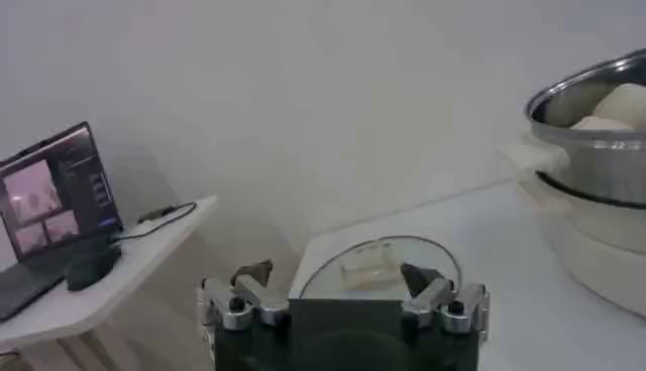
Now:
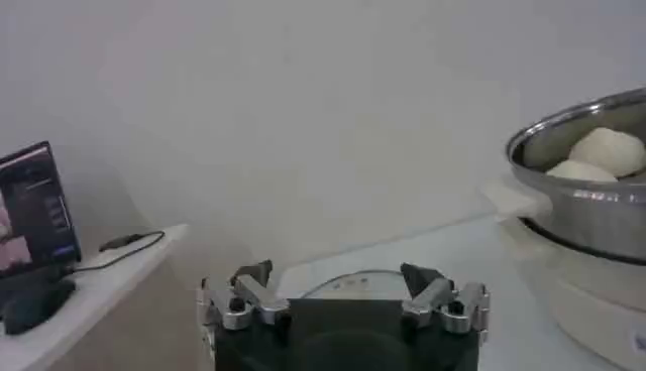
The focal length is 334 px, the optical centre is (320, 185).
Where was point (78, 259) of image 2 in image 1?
[120, 229]
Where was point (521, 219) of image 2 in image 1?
[538, 174]
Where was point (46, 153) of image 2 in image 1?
[87, 133]
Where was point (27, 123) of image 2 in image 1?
[66, 106]
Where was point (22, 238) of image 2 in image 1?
[70, 212]
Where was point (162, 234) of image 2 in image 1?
[194, 205]
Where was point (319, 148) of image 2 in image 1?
[340, 120]
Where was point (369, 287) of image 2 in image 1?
[392, 251]
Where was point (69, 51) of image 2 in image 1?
[99, 35]
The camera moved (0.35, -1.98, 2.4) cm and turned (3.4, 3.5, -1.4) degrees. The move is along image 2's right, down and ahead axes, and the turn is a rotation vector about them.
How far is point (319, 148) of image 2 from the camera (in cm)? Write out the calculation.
Same point in image 1: (340, 120)
Lens distortion: small
Corrected for the turn = (340, 120) rotated by (-3.4, -3.5, 1.4) degrees = (321, 141)
Shift in y = 141 - 148 = -7 px, too small to triangulate
Estimated depth ≈ 70.7 cm
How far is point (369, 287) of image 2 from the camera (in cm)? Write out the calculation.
Same point in image 1: (392, 251)
Lens distortion: small
Corrected for the turn = (392, 251) rotated by (-3.4, -3.5, 1.4) degrees = (370, 273)
Shift in y = 273 - 287 = -14 px
Pixels from centre = 273 - 185 = 88 px
Depth = (focal length × move down - pixels from centre × move ahead) / shift = (334 × (-1.98) - 88 × 2.4) / (-14) = (-661.32 - 211.2) / (-14) = -872.52 / (-14) = 62.3 cm
